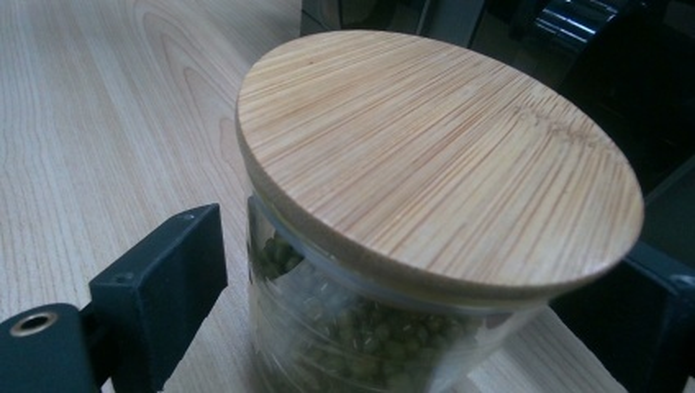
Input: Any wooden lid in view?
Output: yes
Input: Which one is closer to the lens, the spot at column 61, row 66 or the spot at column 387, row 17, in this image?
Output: spot at column 387, row 17
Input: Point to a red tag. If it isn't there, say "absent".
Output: absent
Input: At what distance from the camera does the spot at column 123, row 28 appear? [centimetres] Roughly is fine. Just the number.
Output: 27
